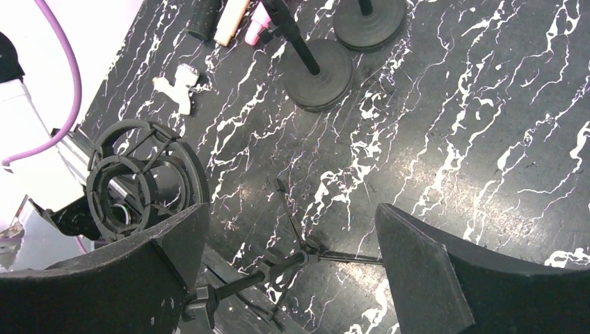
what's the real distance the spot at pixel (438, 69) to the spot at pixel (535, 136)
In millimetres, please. 145 mm
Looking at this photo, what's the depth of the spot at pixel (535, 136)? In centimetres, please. 36.3 cm
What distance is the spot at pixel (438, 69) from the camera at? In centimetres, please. 41.4 cm
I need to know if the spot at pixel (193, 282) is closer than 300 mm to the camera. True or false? True
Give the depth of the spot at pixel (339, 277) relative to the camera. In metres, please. 0.427 m
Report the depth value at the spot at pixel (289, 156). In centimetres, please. 48.0 cm
